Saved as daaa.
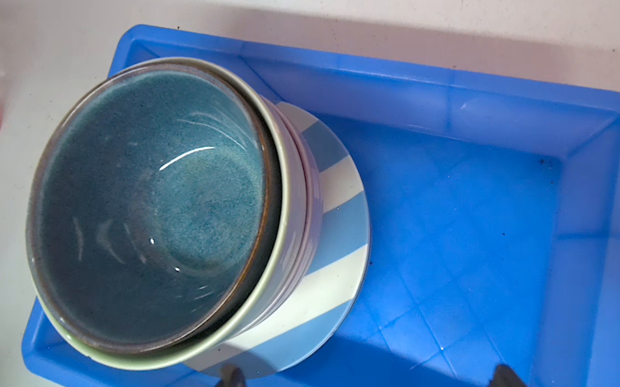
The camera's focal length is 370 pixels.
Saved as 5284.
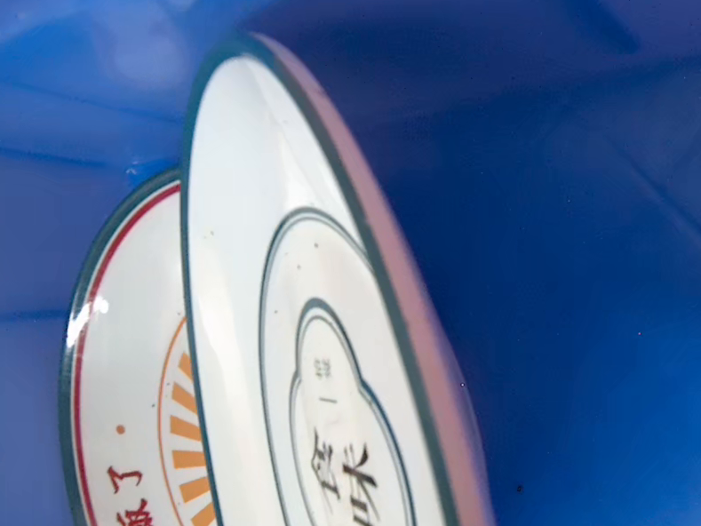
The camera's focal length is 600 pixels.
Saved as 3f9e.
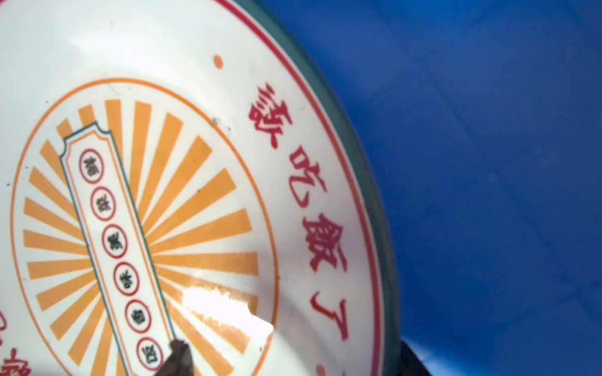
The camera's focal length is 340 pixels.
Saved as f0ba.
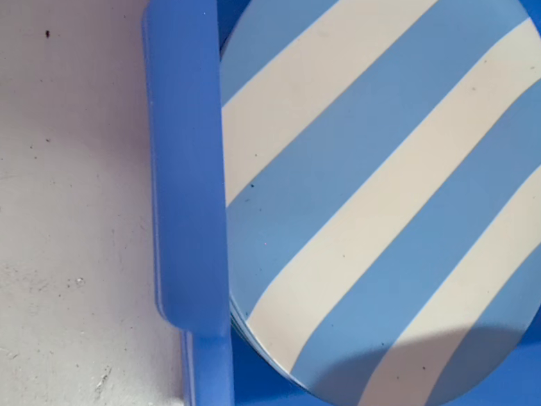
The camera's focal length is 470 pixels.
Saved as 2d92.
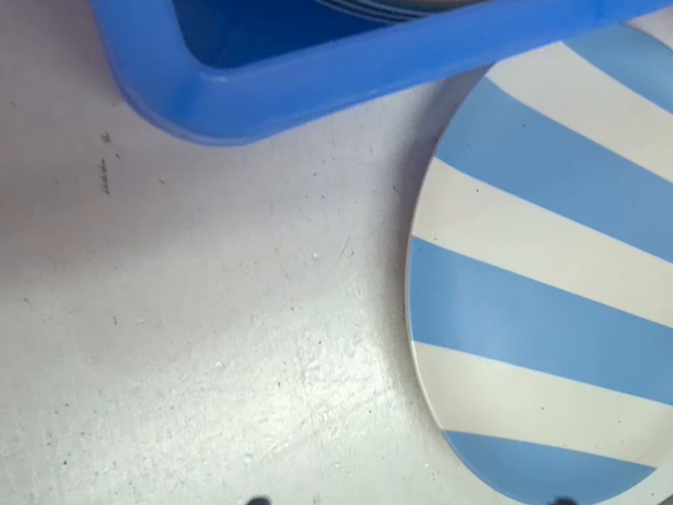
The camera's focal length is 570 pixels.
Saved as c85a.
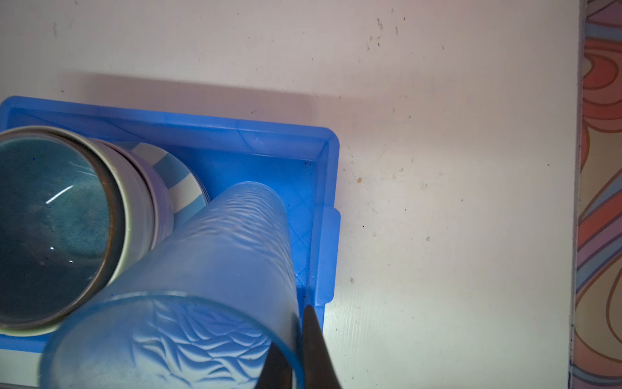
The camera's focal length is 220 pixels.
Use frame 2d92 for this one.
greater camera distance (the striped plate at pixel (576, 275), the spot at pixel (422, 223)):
the striped plate at pixel (576, 275)
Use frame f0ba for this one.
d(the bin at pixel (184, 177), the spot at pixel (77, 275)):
10.7 centimetres
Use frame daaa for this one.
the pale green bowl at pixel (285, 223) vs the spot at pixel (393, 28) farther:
the spot at pixel (393, 28)
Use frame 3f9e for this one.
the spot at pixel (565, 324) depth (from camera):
9.5 centimetres
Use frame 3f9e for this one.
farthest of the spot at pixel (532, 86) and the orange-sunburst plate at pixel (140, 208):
the orange-sunburst plate at pixel (140, 208)
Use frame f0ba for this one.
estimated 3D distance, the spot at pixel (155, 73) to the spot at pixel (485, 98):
17.8 centimetres
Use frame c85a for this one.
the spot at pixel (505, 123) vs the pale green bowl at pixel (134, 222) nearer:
the pale green bowl at pixel (134, 222)
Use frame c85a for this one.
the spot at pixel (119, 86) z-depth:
33.0 centimetres
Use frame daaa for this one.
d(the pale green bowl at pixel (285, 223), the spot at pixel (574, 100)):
17.2 centimetres
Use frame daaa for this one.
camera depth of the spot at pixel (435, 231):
29.4 centimetres
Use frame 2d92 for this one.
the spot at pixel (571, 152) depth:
24.1 centimetres
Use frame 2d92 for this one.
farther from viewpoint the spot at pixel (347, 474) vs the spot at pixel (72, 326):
the spot at pixel (347, 474)
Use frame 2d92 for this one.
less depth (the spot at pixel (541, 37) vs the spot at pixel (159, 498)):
the spot at pixel (541, 37)
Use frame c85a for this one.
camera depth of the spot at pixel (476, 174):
31.9 centimetres
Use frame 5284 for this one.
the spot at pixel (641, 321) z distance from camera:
14.5 centimetres
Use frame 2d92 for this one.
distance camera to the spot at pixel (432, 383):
22.3 centimetres
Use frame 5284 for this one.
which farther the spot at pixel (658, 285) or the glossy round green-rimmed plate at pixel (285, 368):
the glossy round green-rimmed plate at pixel (285, 368)
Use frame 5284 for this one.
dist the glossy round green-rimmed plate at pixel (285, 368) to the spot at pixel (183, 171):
6.2 centimetres
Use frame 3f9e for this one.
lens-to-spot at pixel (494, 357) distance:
10.3 centimetres
